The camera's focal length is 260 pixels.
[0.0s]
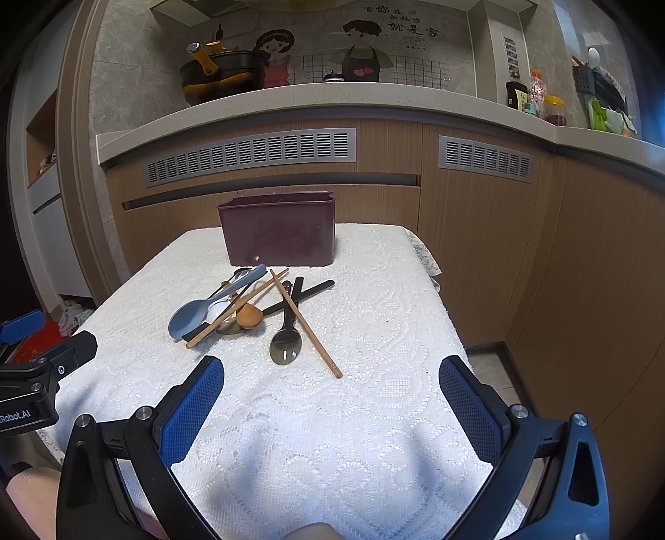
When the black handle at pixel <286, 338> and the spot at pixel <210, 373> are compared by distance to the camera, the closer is the spot at pixel <210, 373>.
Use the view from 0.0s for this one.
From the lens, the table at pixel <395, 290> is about 33.4 cm away.
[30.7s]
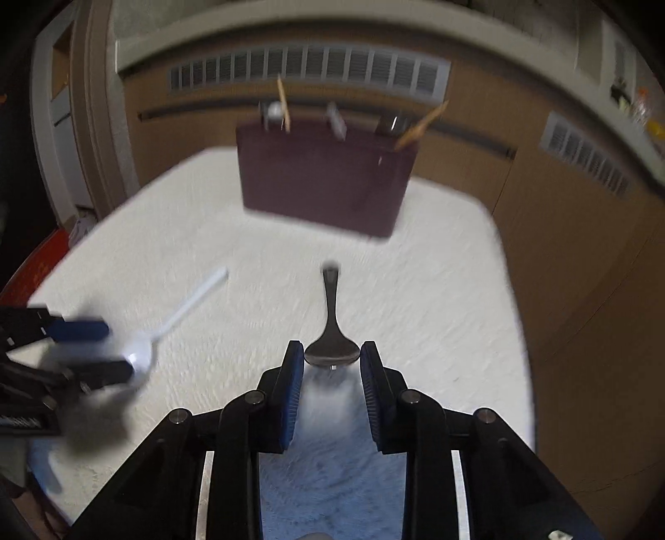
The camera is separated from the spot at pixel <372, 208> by 23.7 cm.
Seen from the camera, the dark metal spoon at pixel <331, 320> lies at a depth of 18.0 cm.
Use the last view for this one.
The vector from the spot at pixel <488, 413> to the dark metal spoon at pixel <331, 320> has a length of 12.8 cm.
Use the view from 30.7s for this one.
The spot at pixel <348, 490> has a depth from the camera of 10.3 cm.
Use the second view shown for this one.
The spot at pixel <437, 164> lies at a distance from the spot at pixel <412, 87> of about 14.1 cm.
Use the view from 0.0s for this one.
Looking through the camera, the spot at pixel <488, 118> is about 40.7 cm away.
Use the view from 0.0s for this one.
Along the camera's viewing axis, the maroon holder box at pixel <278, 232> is 37.5 cm out.
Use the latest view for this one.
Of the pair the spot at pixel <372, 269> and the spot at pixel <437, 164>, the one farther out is the spot at pixel <437, 164>.
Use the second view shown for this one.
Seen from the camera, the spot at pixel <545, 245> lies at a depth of 39.4 cm.
